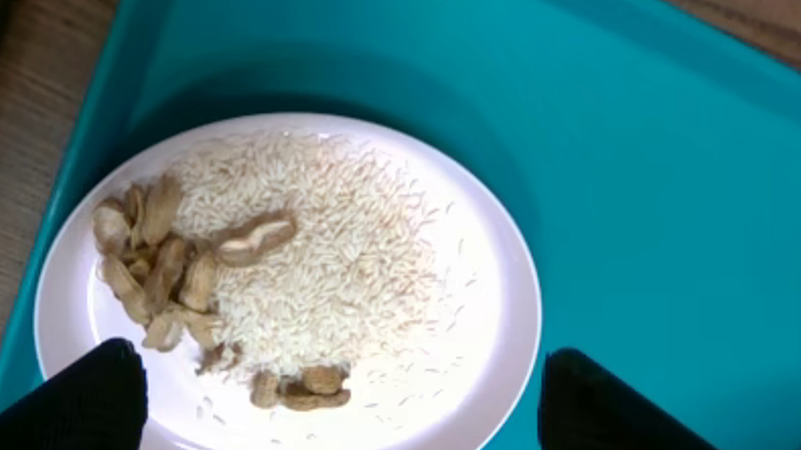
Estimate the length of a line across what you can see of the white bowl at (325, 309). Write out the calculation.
Physical size ≈ 18.1 cm
Edge pixels: (35, 309), (540, 309)
Size in the image = 540 - 35 = 505 px
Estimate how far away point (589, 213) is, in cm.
25.3
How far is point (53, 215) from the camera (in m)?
0.224
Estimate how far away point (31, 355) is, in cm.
25.6
